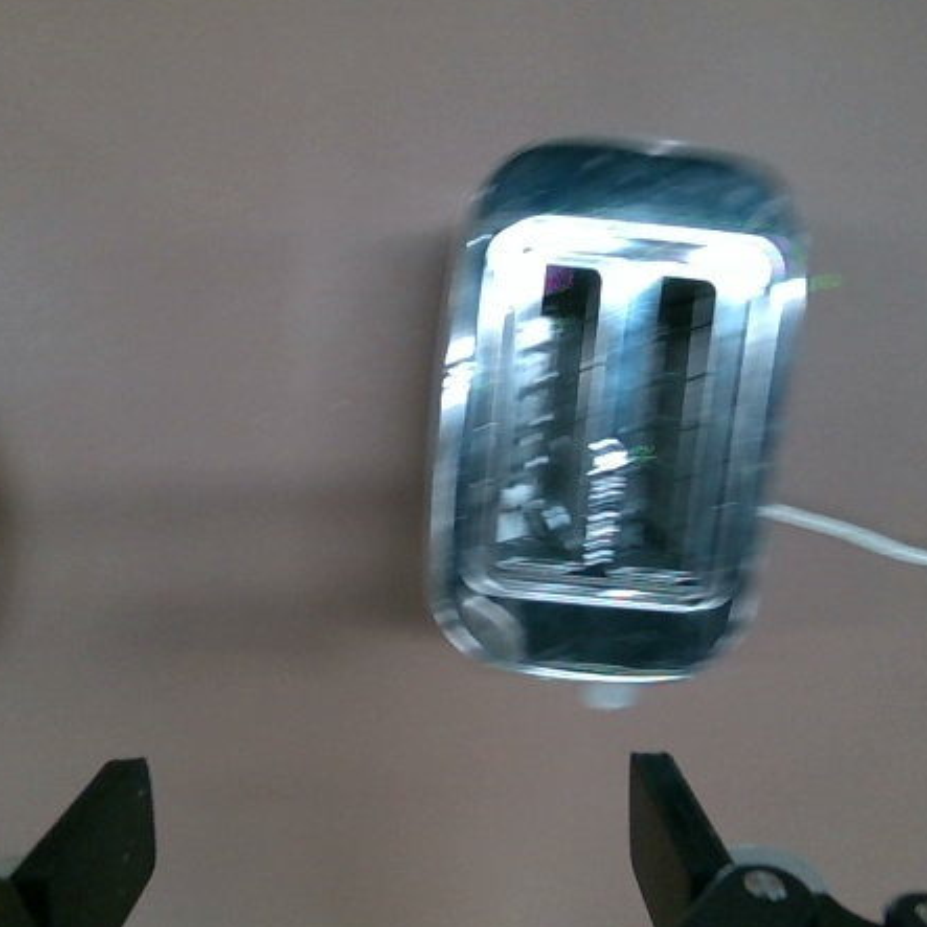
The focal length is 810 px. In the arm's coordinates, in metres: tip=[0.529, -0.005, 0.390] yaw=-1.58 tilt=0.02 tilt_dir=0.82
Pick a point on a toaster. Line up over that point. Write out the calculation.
Toaster: at (620, 411)
Going straight down, the gripper lands at: (425, 554)
Error right in the image ≈ 0.089 m
Error up in the image ≈ 0.067 m
Image right, in the arm's axes = (cos(yaw), sin(yaw)) = (cos(-1.58), sin(-1.58)) = (-0.009, -1.000)
Image up, in the arm's axes = (-sin(yaw), cos(yaw)) = (1.000, -0.009)
Move = error right × image right + error up × image up = 0.089 × (-0.009, -1.000) + 0.067 × (1.000, -0.009) = (0.066, -0.090) m
Target = tip + move = (0.529, -0.005) + (0.066, -0.090) = (0.595, -0.095) m
Length of the move = √(0.066² + (-0.090)²) = 0.112 m
Already lined up (within 0.02 m)? 0.112 ≥ 0.02, so no
